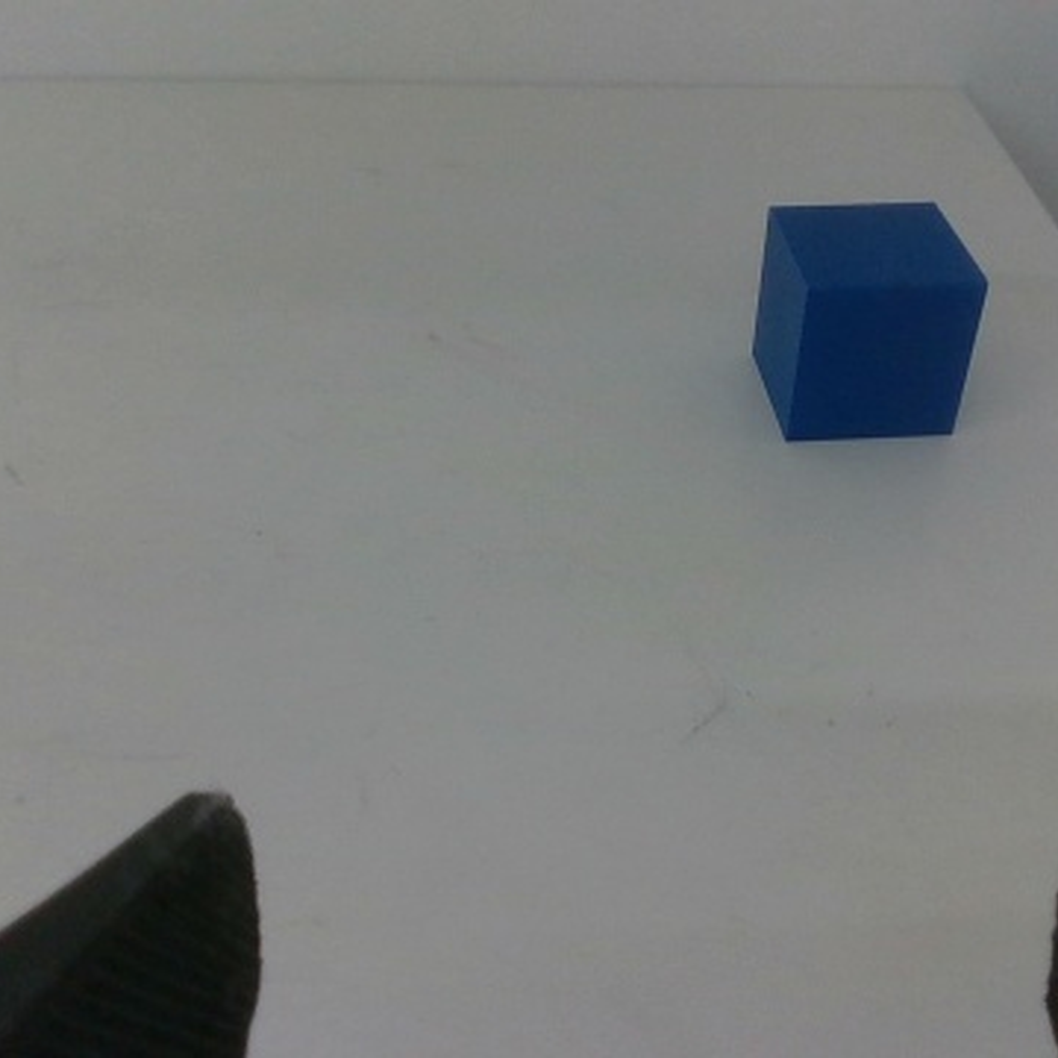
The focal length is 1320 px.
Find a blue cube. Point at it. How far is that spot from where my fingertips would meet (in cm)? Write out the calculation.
Where the fingertips would meet: at (656, 894), depth ≈ 11.9 cm
Blue cube: at (865, 318), depth ≈ 35.8 cm
Forward = object depth - fingertip depth = 35.8 - 11.9 = 23.9 cm
Right of the fingertips ≈ 7.1 cm
Down from the fingertips ≈ -9.1 cm
Straight-line distance = √(forward² + right² + down²) = √(23.9² + 7.1² + (-9.1)²) = 26.5 cm
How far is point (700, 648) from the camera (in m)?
0.320
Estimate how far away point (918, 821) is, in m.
0.280
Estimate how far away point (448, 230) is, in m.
0.490
